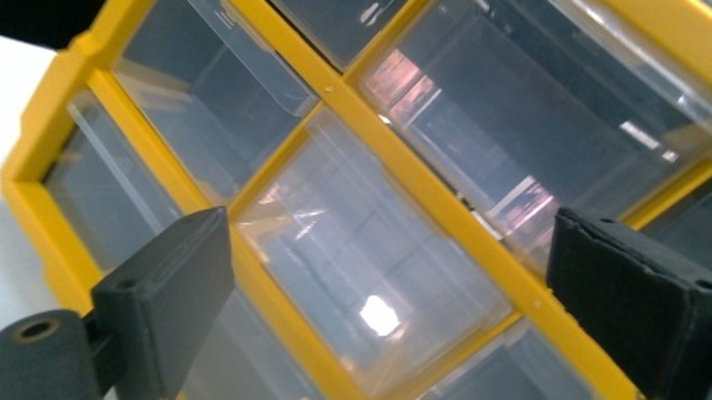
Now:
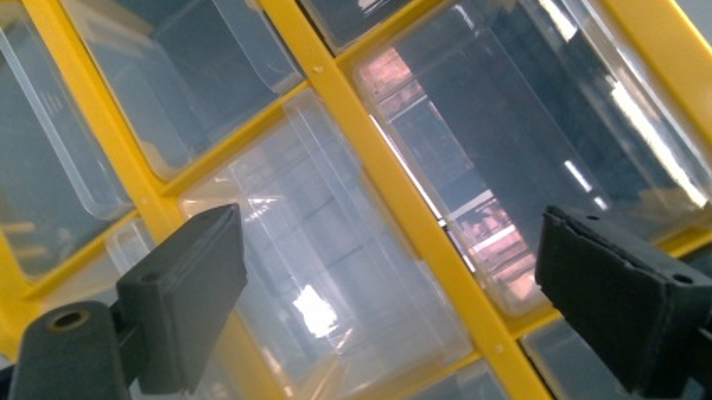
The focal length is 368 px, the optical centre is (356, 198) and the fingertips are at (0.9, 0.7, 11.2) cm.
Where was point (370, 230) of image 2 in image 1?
[415, 235]
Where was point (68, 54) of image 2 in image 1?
[131, 123]
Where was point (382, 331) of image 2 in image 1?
[435, 315]
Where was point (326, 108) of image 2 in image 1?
[343, 121]
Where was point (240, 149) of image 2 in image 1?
[277, 171]
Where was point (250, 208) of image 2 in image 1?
[298, 224]
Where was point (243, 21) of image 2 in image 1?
[260, 62]
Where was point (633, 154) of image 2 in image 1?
[630, 103]
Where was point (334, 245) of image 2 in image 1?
[388, 253]
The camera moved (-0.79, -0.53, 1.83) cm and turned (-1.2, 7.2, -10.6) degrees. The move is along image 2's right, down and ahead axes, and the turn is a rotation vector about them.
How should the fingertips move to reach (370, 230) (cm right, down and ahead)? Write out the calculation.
In image 1: (415, 235)
Lens distortion: small
With the camera's turn undone = (415, 235) rotated by (1.2, -7.2, 10.6) degrees = (361, 233)
Disparity in x = 361 - 370 = -9 px, too small to triangulate
Depth ~ 14.4 cm
Right of the camera = (x - centre x) * depth / focal length = (370 - 356) * 14.4 / 368 = 0.5 cm
Down from the camera = (y - centre y) * depth / focal length = (230 - 198) * 14.4 / 368 = 1.3 cm
Offset = (right, down, depth) - fingertips = (0.5, 1.3, 14.4) - (0.9, 0.7, 11.2) = (-0.4, 0.6, 3.2) cm
Would closing now pinch that exact spot? no
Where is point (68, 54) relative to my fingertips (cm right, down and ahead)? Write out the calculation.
In image 1: (131, 123)
Lens distortion: small, but the point shifts too little to triangulate reliably
Depth ~ 16.3 cm
Right of the camera = (x - centre x) * depth / focal length = (68 - 356) * 16.3 / 368 = -12.8 cm
Down from the camera = (y - centre y) * depth / focal length = (54 - 198) * 16.3 / 368 = -6.4 cm
Offset = (right, down, depth) - fingertips = (-12.8, -6.4, 16.3) - (0.9, 0.7, 11.2) = (-13.7, -7.1, 5.1) cm
Would closing now pinch that exact spot? no
